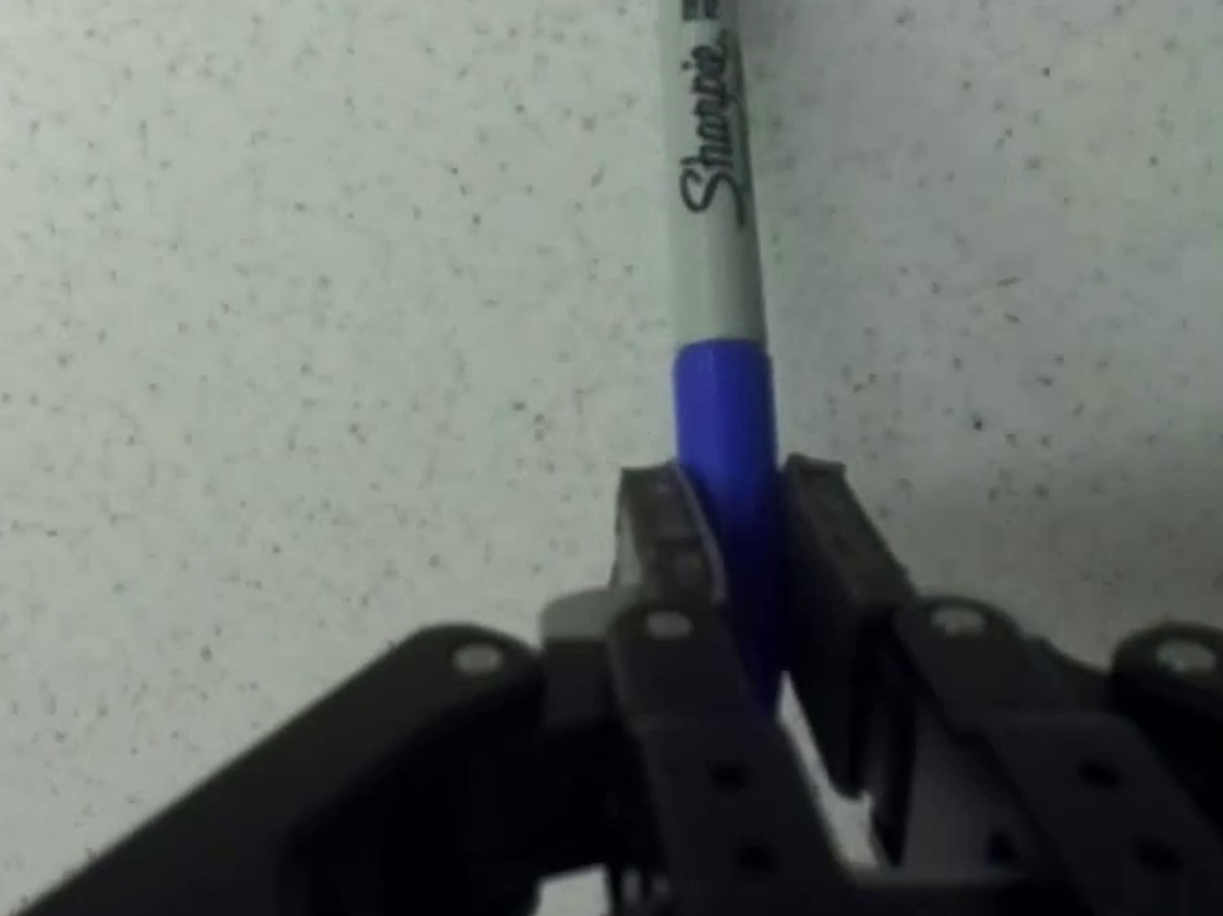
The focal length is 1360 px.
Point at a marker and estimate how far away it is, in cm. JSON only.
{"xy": [723, 396], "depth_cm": 17.2}
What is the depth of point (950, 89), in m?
0.203
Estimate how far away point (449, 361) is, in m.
0.230
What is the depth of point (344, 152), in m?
0.226
